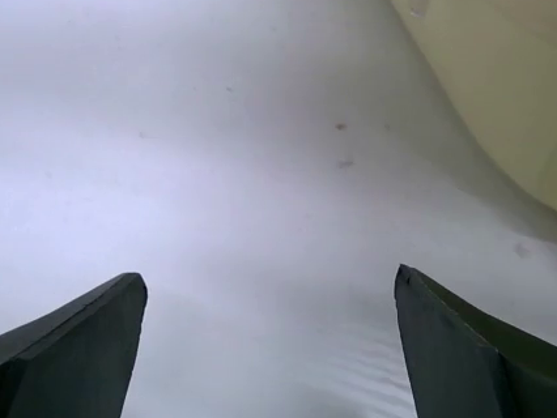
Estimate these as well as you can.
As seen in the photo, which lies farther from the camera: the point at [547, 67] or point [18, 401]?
The point at [547, 67] sits farther back.
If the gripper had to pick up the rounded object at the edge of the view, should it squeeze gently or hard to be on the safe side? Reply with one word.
Gently
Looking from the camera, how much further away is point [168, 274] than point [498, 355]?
Looks like 5.4 inches.
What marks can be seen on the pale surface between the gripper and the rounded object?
A few small brownish specks
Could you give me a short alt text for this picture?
Two dark gripper fingers over a pale surface, with a rounded cream-colored object partly in view.
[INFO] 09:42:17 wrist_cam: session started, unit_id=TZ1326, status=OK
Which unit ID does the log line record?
TZ1326
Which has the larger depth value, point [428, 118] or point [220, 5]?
The more distant is point [220, 5].
